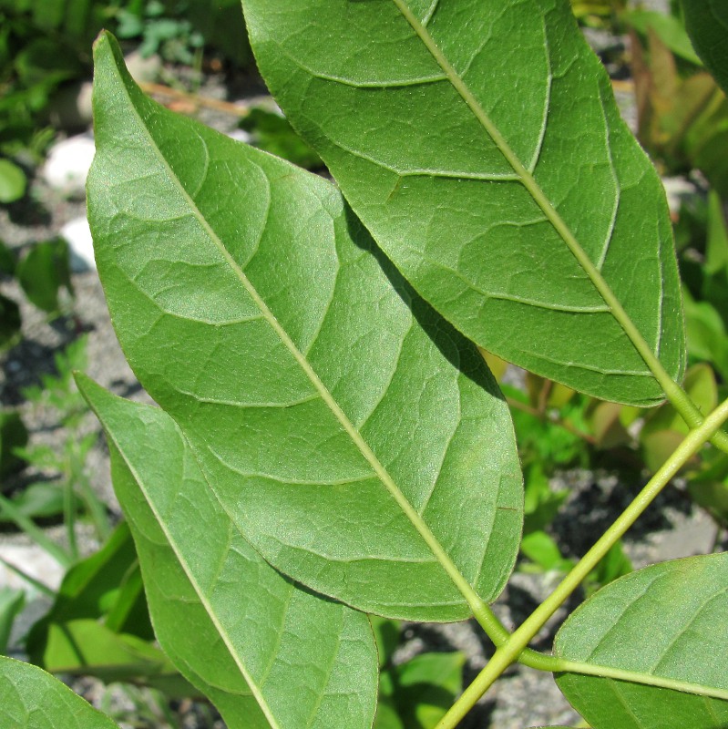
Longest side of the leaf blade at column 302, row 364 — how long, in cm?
8.6 centimetres
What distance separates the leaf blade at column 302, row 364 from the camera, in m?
0.154 metres
